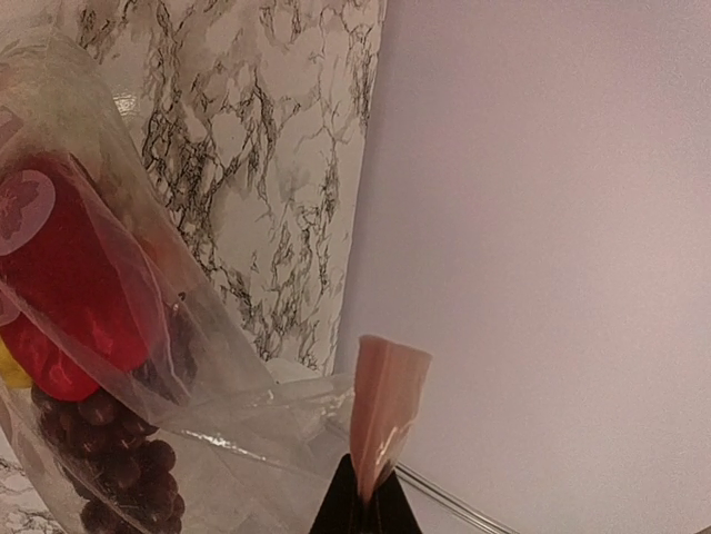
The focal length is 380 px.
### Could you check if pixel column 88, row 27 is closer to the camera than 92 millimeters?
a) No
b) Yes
a) No

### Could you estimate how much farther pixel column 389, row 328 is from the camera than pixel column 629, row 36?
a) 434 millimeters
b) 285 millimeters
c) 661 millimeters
a) 434 millimeters

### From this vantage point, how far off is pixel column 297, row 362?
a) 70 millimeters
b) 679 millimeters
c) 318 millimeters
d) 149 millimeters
b) 679 millimeters

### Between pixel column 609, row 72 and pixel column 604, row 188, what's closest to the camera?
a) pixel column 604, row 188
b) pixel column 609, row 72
b) pixel column 609, row 72

